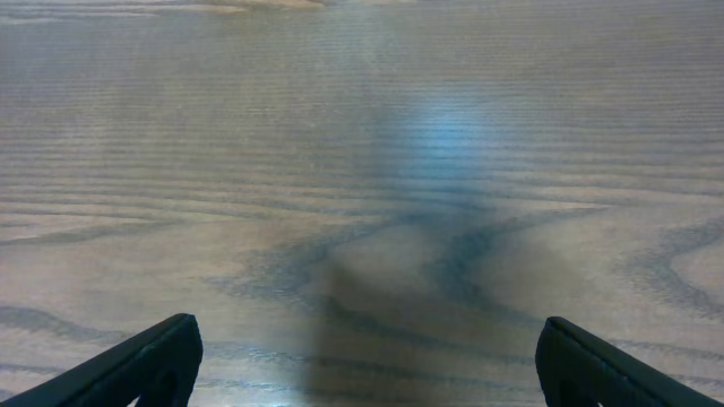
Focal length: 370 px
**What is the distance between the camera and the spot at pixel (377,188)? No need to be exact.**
approximately 22 cm

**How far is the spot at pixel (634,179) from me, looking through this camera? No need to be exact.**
approximately 21 cm

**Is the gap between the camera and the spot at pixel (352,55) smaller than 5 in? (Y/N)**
N

